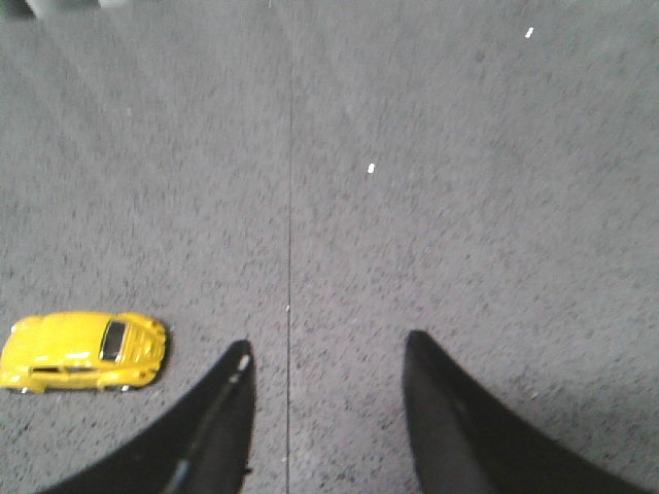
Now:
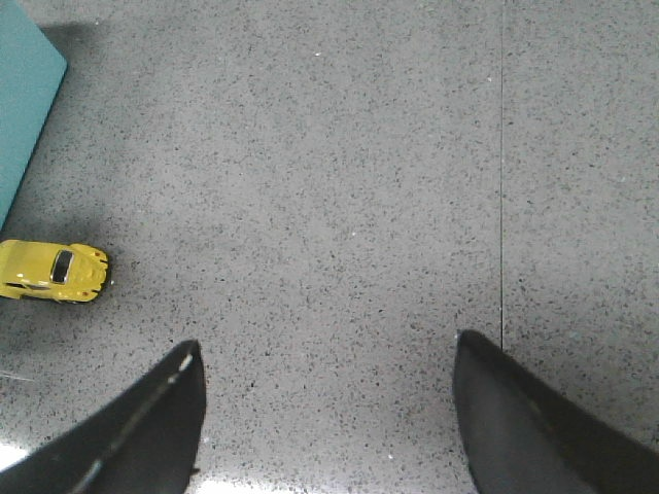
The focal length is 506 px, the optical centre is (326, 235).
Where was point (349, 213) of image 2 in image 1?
[146, 241]
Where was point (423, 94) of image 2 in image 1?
[223, 132]
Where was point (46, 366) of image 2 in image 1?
out of view
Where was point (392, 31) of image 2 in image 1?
[198, 86]
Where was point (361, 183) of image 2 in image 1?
[161, 213]
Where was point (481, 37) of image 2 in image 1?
[274, 85]
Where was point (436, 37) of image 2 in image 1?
[236, 88]
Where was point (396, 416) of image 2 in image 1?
hidden
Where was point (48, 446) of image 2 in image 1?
on the gripper
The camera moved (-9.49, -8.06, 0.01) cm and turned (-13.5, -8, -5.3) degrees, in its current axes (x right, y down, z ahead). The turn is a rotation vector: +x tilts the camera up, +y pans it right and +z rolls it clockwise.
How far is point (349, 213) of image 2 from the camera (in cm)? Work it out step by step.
Same point in image 1: (146, 241)
Lens distortion: small
With the camera's turn undone = (146, 241) rotated by (13.5, 8, 5.3) degrees = (224, 108)
Parallax in x = 224 − 349 = -125 px
Pixels from centre = 224 − 326 = -102 px
Depth = (focal length × move right − pixels from centre × move ahead) / parallax = (506 × (-9.49) − (-102) × 0.01) / (-125) = (-4801.94 − (-1.02)) / (-125) = -4800.92 / (-125) = 38.4 cm
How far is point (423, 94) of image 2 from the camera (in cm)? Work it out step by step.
Same point in image 1: (223, 132)
Lens distortion: small
With the camera's turn undone = (223, 132) rotated by (13.5, 8, 5.3) degrees = (306, -5)
Parallax in x = 306 − 423 = -117 px
Pixels from centre = 306 − 326 = -20 px
Depth = (focal length × move right − pixels from centre × move ahead) / parallax = (506 × (-9.49) − (-20) × 0.01) / (-117) = (-4801.94 − (-0.2)) / (-117) = -4801.74 / (-117) = 41.0 cm
